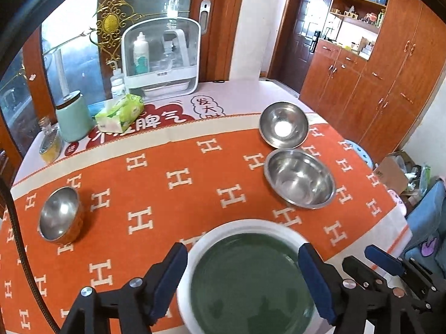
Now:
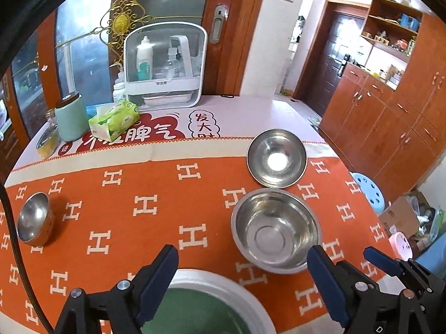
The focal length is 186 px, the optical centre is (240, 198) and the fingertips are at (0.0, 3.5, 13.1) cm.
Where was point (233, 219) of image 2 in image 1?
[267, 173]
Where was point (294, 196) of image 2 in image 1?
[305, 153]
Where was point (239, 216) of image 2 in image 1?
[268, 171]
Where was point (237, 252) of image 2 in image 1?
[271, 201]
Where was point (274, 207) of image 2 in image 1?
[292, 163]
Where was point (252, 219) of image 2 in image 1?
[278, 174]
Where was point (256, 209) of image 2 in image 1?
[279, 166]
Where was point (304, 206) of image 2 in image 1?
[315, 160]
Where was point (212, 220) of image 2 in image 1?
[243, 180]
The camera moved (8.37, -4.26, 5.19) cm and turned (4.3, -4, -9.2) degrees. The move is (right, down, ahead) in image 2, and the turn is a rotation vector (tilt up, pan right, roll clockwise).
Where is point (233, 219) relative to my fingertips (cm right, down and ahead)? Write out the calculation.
Match in image 1: (267, 173)
Lens distortion: small
With the camera's turn undone = (267, 173) rotated by (-4.3, 4, 9.2) degrees = (283, 193)
Parallax in x = 283 - 233 = 50 px
Pixels from centre = 283 - 240 = 43 px
Depth = (focal length * move right - pixels from centre * move ahead) / parallax = (186 * 8.37 - 43 * 5.19) / 50 = (1556.82 - 223.17) / 50 = 1333.65 / 50 = 26.7 cm
Right of the camera = (x - centre x) * depth / focal length = (233 - 240) * 26.7 / 186 = -1.0 cm
Down from the camera = (y - centre y) * depth / focal length = (219 - 198) * 26.7 / 186 = 3.0 cm
Offset = (right, down, depth) - fingertips = (-1.0, 3.0, 26.7) - (0.0, 3.5, 13.1) = (-1.0, -0.5, 13.6) cm
Between the fingers? no
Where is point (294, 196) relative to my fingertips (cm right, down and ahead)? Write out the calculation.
Match in image 1: (305, 153)
Lens distortion: too large to triangulate
Depth ~ 32.3 cm
Right of the camera = (x - centre x) * depth / focal length = (294 - 240) * 32.3 / 186 = 9.4 cm
Down from the camera = (y - centre y) * depth / focal length = (196 - 198) * 32.3 / 186 = -0.3 cm
Offset = (right, down, depth) - fingertips = (9.4, -0.3, 32.3) - (0.0, 3.5, 13.1) = (9.4, -3.8, 19.2) cm
Between the fingers? no
